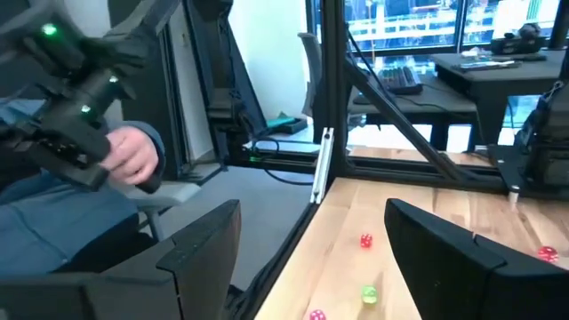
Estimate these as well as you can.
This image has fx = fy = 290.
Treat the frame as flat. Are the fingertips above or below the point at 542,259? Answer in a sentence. The fingertips appear above the point at 542,259 in the frame.
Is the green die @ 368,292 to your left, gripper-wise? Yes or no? no
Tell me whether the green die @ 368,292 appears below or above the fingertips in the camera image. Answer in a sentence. In the camera image, the green die @ 368,292 is below the fingertips.
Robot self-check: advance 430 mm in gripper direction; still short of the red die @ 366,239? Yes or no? no
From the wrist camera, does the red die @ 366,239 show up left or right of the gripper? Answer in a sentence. With the gripper as reference, the red die @ 366,239 sits to the right.
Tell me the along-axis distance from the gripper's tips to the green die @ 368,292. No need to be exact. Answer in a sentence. The along-axis distance from the fingertips to the green die @ 368,292 works out to 15 cm.
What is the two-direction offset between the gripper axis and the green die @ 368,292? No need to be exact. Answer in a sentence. In the tool frame, pointing the fingers straight at the green die @ 368,292 calls for a shift of 8 cm to the right and 20 cm down.
